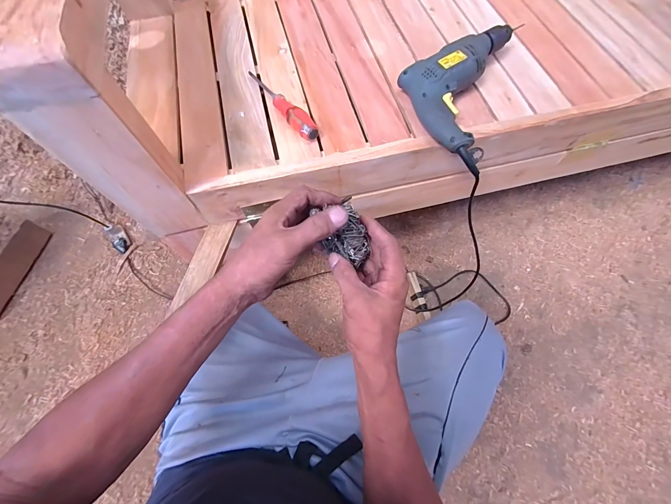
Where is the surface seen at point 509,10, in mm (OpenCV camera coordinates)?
(385, -533, 655)

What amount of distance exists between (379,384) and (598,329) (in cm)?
90.3

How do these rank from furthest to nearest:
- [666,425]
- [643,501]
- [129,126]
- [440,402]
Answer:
1. [666,425]
2. [643,501]
3. [440,402]
4. [129,126]

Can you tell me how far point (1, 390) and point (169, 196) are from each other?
2.760 ft

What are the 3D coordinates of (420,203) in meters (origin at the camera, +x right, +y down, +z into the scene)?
(0.195, -0.113, 0.682)

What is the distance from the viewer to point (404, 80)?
1.710ft

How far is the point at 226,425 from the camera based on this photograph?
1.551 feet

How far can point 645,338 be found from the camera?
835mm

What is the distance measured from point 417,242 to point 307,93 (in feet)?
1.951

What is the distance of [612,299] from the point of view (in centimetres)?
89.4

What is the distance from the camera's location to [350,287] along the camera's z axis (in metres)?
0.328

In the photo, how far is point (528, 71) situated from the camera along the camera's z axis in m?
0.596

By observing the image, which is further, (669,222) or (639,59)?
(669,222)

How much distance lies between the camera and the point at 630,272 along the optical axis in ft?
3.053

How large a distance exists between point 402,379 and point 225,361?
31.9 cm

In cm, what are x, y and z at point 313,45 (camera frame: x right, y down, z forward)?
(-4.7, -43.1, 61.7)

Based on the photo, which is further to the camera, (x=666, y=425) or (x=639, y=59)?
(x=666, y=425)

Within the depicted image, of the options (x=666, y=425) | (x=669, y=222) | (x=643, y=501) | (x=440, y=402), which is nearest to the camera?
(x=440, y=402)

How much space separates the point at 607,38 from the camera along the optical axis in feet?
2.071

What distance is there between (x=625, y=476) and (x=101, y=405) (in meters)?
1.060

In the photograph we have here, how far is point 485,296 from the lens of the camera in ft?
2.977

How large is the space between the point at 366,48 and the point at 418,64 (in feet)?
0.528

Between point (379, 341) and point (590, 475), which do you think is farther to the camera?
point (590, 475)
